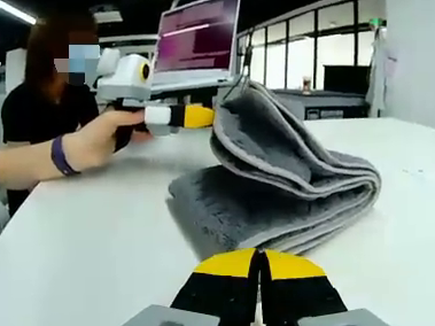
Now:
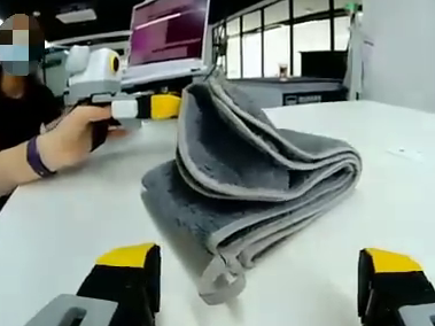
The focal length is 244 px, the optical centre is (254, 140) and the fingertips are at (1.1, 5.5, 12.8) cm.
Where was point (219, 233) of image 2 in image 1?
[245, 244]
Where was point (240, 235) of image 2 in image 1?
[264, 247]
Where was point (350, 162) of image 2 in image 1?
[370, 179]
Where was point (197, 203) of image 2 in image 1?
[226, 213]
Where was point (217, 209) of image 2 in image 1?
[245, 220]
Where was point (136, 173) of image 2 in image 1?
[159, 180]
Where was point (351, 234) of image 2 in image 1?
[366, 252]
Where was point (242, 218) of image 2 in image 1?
[268, 230]
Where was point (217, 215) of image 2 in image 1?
[244, 225]
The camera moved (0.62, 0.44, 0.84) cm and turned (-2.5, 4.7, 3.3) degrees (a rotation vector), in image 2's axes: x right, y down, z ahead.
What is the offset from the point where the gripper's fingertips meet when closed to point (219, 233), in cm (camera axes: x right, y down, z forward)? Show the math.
Same point in image 1: (245, 244)
Lens distortion: too large to triangulate
Depth ≈ 14.1 cm
Right of the camera ≈ -2.1 cm
Down from the camera ≈ 5.7 cm
Offset = (right, down, depth) - fingertips = (-2.1, 5.7, 14.1) - (1.1, 5.5, 12.8) = (-3.2, 0.2, 1.3) cm
Between the fingers? maybe
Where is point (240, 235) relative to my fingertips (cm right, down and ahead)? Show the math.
Same point in image 1: (264, 247)
Lens distortion: small
Corrected for the turn = (264, 247) rotated by (2.5, -4.7, -3.3) degrees = (250, 234)
Shift in x = 250 - 240 = 10 px
Pixels from centre = 250 - 254 = -4 px
Depth = (focal length · move right - pixels from centre · move ahead) / shift = (244 · 0.62 - (-4) · 0.84) / 10 = (151.28 - (-3.36)) / 10 = 154.64 / 10 = 15.5 cm
Right of the camera ≈ -0.9 cm
Down from the camera ≈ 6.4 cm
Offset = (right, down, depth) - fingertips = (-0.9, 6.4, 15.5) - (1.1, 5.5, 12.8) = (-2.0, 0.9, 2.7) cm
Between the fingers? no
